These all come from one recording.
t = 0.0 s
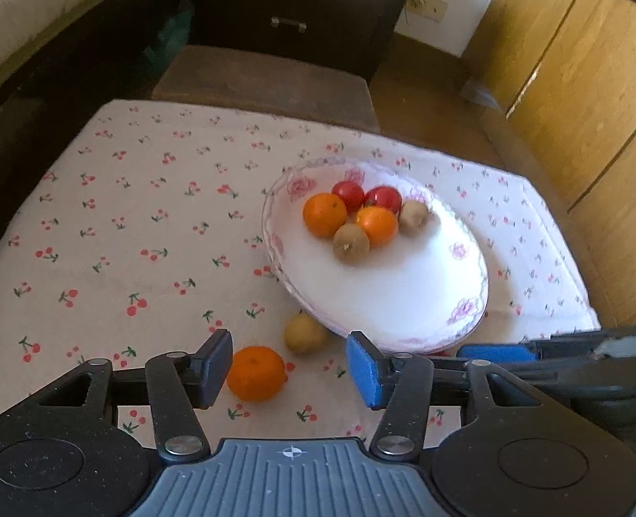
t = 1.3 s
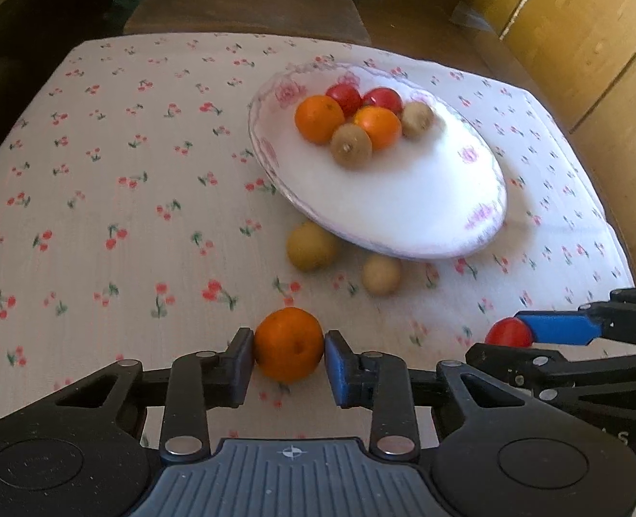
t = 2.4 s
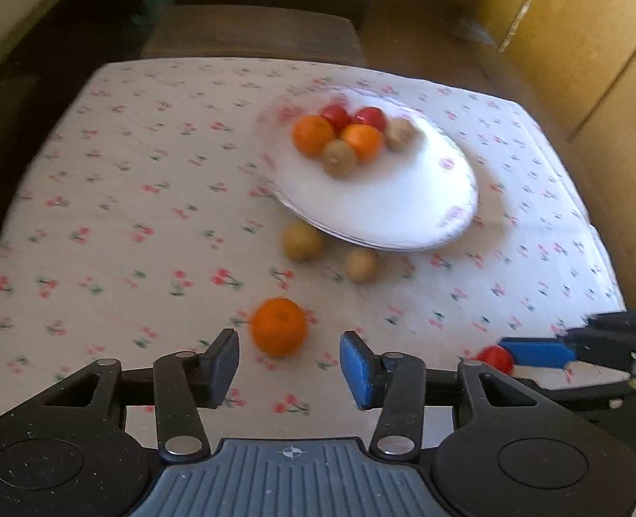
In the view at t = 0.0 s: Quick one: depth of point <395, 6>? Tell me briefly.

The distance from the camera to point <395, 6> is 761 mm.

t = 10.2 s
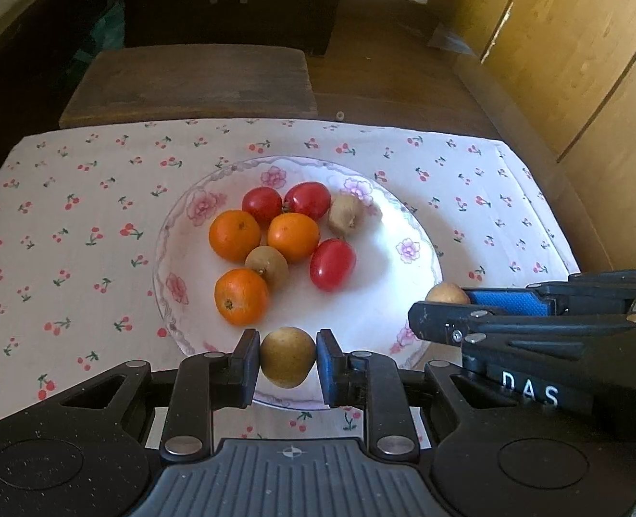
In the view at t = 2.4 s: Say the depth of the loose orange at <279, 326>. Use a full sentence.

The loose orange at <279, 326> is at a depth of 192 mm.

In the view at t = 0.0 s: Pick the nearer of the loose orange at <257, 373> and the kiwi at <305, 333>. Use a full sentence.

Out of the loose orange at <257, 373> and the kiwi at <305, 333>, closest to the camera is the loose orange.

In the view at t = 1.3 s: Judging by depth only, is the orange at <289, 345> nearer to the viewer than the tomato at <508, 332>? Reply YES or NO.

YES

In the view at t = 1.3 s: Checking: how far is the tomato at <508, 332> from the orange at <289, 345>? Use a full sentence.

From the tomato at <508, 332> to the orange at <289, 345> it is 122 mm.

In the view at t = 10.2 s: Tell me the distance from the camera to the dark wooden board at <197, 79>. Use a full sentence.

The estimated depth of the dark wooden board at <197, 79> from the camera is 346 mm.

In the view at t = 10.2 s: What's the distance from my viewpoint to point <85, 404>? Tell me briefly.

The camera is separated from point <85, 404> by 70 mm.

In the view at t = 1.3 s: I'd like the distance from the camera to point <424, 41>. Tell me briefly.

Along the camera's viewing axis, point <424, 41> is 930 mm out.

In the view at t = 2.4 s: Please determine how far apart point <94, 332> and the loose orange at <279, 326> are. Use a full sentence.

The straight-line distance between point <94, 332> and the loose orange at <279, 326> is 114 mm.

